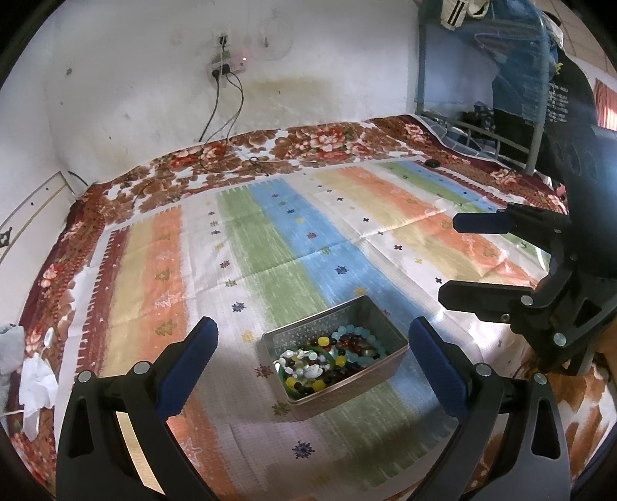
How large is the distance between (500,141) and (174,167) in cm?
157.6

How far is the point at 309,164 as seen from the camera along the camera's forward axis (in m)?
0.865

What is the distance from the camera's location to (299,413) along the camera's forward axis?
203 millimetres

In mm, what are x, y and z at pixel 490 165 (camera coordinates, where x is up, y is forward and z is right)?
(447, 876, 887)

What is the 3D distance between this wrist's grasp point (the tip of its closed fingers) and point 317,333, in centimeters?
16.9

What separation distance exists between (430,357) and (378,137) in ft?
4.040

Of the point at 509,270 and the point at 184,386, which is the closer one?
the point at 184,386

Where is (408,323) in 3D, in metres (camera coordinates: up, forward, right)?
(-0.101, 0.317, 0.140)

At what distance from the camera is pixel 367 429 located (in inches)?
8.22

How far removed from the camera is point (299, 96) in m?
1.003

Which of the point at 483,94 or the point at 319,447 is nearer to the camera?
the point at 319,447

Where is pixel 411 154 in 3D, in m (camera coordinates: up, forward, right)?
(0.487, 1.014, 0.483)

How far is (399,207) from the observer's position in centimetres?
59.8

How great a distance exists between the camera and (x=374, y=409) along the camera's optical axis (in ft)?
0.746

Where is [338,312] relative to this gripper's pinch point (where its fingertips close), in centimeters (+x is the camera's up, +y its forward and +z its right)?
(-3.6, 15.3, 3.2)

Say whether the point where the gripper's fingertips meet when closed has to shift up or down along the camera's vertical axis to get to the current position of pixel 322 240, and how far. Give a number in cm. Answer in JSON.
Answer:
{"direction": "up", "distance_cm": 6.4}

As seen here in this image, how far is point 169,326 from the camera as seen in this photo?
1.042 ft

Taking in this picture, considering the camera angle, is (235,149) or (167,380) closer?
(167,380)

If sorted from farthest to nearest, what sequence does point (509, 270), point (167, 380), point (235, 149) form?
point (235, 149) → point (509, 270) → point (167, 380)

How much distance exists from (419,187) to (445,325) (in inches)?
22.00

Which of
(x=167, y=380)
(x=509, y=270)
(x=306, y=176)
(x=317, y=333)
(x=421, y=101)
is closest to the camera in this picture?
(x=167, y=380)

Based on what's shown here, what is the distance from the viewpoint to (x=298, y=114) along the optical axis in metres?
1.064

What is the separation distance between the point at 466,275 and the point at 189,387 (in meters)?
0.471

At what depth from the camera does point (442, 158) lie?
981 millimetres

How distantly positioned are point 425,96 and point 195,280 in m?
1.663

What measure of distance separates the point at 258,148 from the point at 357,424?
1.038 meters

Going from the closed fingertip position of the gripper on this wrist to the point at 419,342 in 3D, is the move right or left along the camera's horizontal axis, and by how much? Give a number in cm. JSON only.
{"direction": "right", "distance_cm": 4.8}
